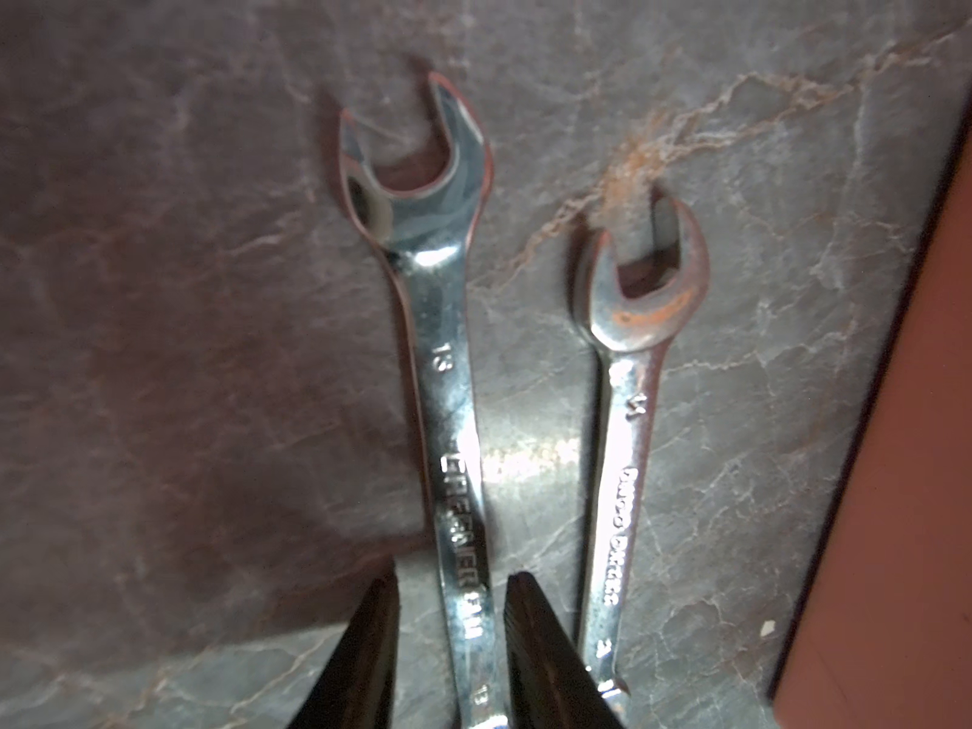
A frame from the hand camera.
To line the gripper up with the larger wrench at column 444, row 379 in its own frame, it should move 0.2 cm to the left and 4.8 cm up.
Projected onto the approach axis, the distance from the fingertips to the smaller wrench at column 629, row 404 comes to 1.7 cm.
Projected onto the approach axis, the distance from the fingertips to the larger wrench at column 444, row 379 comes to 1.0 cm.
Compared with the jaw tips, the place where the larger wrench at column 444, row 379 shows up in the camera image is higher.
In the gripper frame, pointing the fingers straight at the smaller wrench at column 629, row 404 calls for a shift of 4.0 cm to the right and 3.7 cm up.
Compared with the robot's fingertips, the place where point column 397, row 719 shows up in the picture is lower.
